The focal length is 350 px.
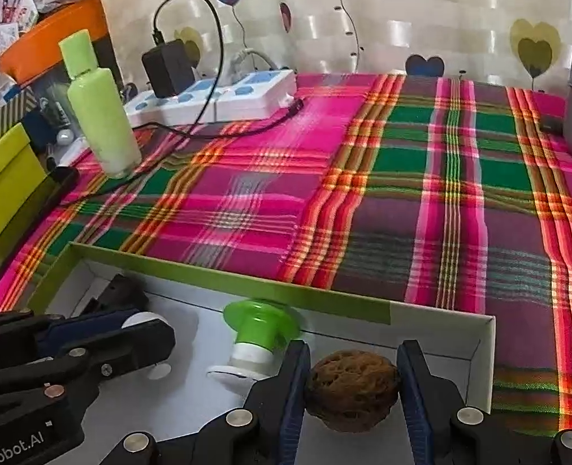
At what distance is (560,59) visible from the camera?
0.872ft

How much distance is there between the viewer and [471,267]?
0.155 metres

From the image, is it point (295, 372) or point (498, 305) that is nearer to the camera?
point (295, 372)

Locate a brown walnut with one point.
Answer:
(352,394)

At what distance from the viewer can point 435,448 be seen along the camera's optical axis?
0.201 feet

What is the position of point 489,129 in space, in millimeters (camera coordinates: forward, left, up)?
(243, -163, 89)

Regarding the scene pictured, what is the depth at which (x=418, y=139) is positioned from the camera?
0.248 m

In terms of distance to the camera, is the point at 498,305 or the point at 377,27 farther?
the point at 377,27

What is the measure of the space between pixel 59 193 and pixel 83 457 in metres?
0.291

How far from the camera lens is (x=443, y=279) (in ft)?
0.508

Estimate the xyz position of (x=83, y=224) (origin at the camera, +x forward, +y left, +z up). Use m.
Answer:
(0.282, 0.188, 0.011)

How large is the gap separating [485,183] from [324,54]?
0.965 feet

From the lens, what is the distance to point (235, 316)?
0.138 meters

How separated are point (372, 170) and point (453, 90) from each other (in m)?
0.168

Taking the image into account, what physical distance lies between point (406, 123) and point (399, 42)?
154mm

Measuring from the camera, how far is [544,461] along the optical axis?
0.160ft

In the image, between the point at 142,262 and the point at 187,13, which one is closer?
the point at 142,262

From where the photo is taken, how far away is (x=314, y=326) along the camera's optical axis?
5.62 inches
